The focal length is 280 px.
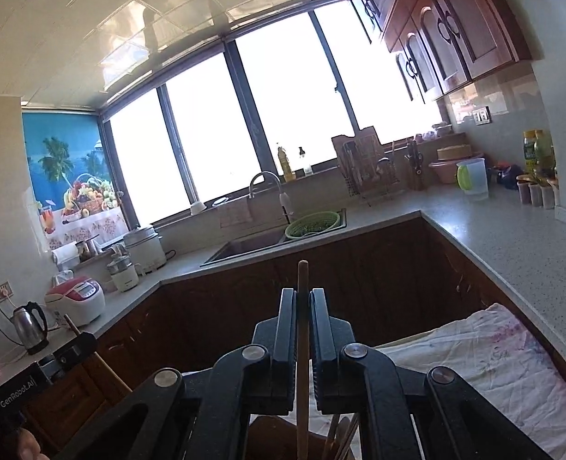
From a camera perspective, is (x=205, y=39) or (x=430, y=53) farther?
(x=205, y=39)

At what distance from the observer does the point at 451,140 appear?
1.492 m

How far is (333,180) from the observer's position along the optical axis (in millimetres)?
1709

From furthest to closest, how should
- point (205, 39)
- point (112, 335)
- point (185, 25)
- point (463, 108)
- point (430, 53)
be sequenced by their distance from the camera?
point (205, 39)
point (185, 25)
point (463, 108)
point (112, 335)
point (430, 53)

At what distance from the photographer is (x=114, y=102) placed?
2031 millimetres

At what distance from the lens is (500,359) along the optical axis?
13.17 inches

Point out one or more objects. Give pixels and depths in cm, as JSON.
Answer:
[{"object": "speckled stone counter", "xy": [524, 248], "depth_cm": 50.6}]

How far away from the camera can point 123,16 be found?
1.052 metres

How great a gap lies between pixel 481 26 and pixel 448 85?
41.7 centimetres

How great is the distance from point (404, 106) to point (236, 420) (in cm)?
200.4

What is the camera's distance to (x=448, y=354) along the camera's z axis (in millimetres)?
408

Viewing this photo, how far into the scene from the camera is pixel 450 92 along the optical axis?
941mm

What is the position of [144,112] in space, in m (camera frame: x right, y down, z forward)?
(-1.185, -0.977, 2.054)

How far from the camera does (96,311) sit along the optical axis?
1117mm

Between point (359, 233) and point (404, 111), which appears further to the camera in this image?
point (404, 111)

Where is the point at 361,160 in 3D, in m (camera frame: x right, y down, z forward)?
(0.420, -0.375, 1.466)

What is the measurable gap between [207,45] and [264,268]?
171.7cm

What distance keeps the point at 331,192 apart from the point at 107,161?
193.8 cm
